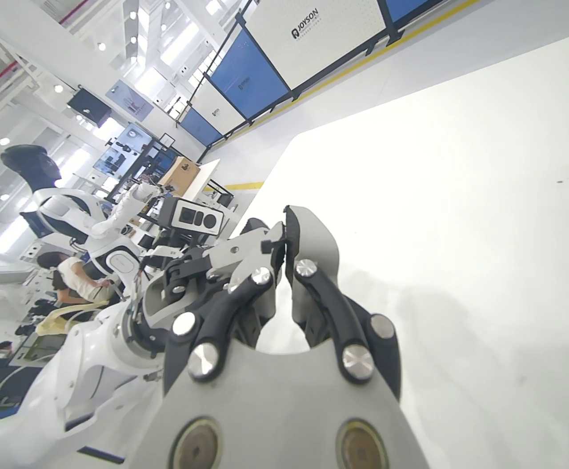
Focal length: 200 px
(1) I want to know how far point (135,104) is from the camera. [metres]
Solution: I'd say 4.0 metres.
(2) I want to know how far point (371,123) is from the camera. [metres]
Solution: I'd say 0.4 metres.
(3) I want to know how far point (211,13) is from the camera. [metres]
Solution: I'd say 3.7 metres.
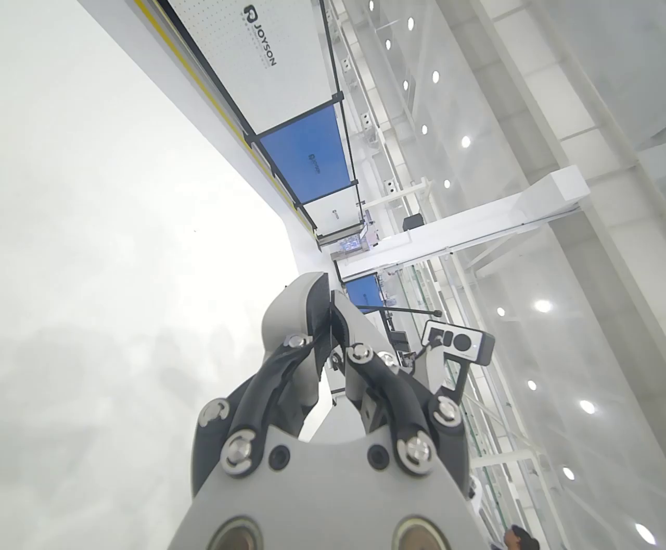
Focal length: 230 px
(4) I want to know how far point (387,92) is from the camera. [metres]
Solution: I'd say 4.5 metres.
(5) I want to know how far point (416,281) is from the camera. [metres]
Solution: I'd say 4.4 metres.
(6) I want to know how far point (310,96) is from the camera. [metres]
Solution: I'd say 1.5 metres.
